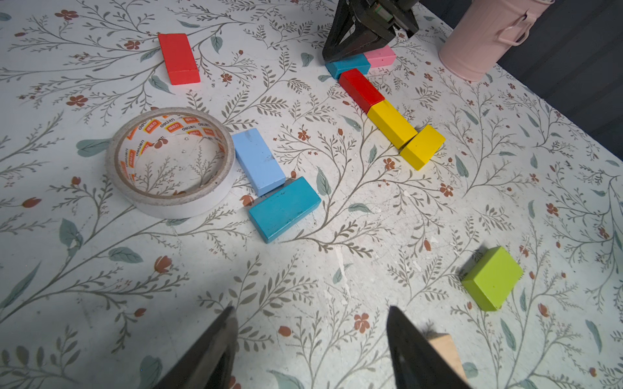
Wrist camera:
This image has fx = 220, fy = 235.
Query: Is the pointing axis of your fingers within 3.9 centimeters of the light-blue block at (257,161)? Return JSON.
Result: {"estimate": false}
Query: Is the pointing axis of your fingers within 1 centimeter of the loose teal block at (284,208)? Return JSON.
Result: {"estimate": false}
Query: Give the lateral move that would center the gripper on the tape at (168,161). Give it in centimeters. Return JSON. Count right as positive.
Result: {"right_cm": -13.0}
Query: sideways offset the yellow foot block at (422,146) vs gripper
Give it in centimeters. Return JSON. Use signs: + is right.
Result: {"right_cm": 13.5}
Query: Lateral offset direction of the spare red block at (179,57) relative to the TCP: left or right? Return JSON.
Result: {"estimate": "left"}
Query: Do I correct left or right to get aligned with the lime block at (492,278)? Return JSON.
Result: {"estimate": "right"}
